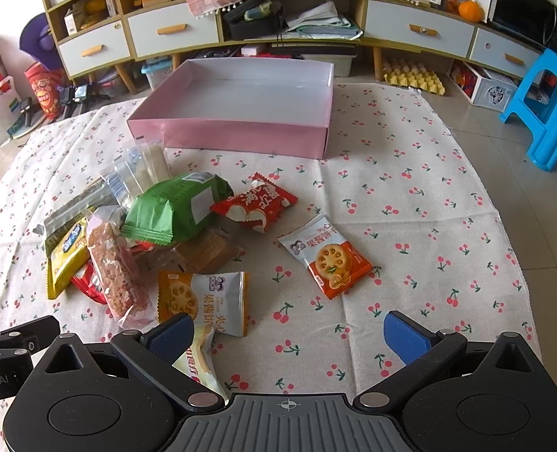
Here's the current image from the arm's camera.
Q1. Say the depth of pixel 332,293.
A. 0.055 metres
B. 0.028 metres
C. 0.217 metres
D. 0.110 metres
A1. C

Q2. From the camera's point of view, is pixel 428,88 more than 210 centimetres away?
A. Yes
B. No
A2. B

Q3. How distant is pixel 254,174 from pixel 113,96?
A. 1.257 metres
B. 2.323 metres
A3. A

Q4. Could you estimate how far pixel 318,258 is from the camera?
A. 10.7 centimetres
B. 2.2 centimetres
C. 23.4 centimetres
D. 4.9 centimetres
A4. C

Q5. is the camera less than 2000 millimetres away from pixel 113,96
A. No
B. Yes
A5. B

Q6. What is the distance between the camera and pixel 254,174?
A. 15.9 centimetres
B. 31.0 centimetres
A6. B

